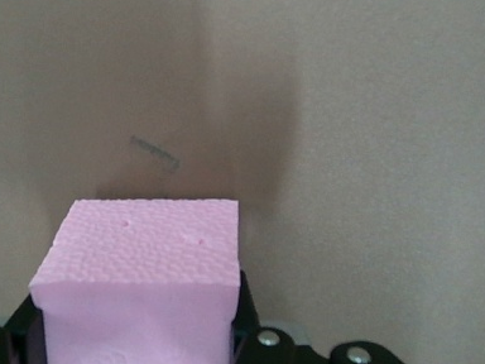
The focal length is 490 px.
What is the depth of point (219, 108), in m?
0.17
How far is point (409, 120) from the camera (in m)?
0.17
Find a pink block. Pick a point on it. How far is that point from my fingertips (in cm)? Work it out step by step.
Where the fingertips would meet: pixel (143, 313), depth: about 16.4 cm
Pink block: pixel (135, 283), depth: about 12.0 cm
Forward = object depth - fingertip depth = 12.0 - 16.4 = -4.4 cm
Right of the fingertips: about 0.1 cm
Down from the fingertips: about -2.4 cm
Total distance = sqrt(forward^2 + right^2 + down^2) = sqrt((-4.4)^2 + 0.1^2 + (-2.4)^2) = 5.0 cm
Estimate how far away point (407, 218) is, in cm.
17.4
